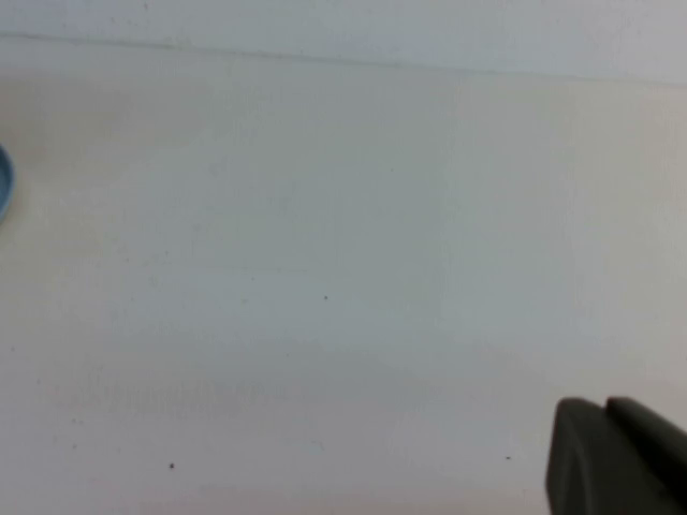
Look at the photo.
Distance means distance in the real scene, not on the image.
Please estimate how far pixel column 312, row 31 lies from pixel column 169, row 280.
Approx. 299 mm.

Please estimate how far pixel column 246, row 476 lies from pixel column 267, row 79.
Approx. 347 mm.

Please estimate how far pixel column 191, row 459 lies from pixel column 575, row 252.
Approx. 250 mm.

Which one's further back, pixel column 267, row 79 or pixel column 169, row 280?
Pixel column 267, row 79.

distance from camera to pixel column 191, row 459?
Approx. 268 mm.

